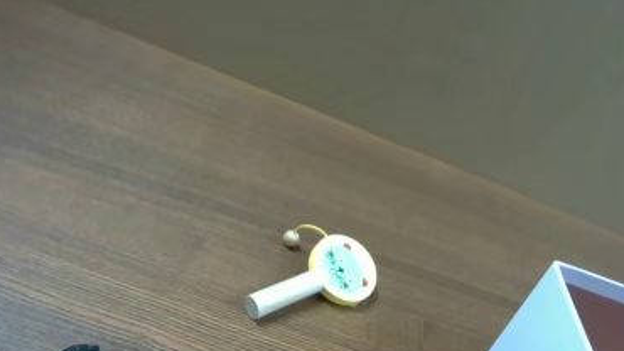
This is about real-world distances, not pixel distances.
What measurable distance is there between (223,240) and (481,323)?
0.649ft

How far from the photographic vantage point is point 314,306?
1.168 feet

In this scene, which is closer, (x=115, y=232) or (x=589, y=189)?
(x=115, y=232)

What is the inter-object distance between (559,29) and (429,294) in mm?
313

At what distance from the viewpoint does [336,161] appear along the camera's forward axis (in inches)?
21.06

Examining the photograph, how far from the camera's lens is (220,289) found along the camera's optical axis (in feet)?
1.126

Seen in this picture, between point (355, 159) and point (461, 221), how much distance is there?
0.122 m

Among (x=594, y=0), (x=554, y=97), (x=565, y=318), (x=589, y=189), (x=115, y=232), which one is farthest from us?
(x=589, y=189)

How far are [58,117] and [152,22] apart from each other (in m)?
0.205

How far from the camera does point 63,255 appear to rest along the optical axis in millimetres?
327

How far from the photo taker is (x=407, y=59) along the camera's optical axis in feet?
1.884

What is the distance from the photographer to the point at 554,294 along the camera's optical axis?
0.313m

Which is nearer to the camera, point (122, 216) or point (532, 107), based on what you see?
point (122, 216)

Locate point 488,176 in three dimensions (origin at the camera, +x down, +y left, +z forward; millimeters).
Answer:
(1, -206, 620)

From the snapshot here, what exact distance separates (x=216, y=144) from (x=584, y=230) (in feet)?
1.379

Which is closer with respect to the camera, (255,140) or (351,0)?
(255,140)

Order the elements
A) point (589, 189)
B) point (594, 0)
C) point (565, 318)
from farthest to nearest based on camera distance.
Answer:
point (589, 189)
point (594, 0)
point (565, 318)

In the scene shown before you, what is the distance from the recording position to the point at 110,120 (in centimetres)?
46.2

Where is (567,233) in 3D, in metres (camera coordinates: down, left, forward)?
(0.064, -0.282, 0.577)

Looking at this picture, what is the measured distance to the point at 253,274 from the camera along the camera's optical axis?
1.191ft

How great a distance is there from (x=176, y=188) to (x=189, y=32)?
9.94 inches

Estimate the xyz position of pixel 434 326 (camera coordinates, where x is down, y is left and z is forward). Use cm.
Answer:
(10.6, -8.6, 37.7)

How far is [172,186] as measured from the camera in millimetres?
415
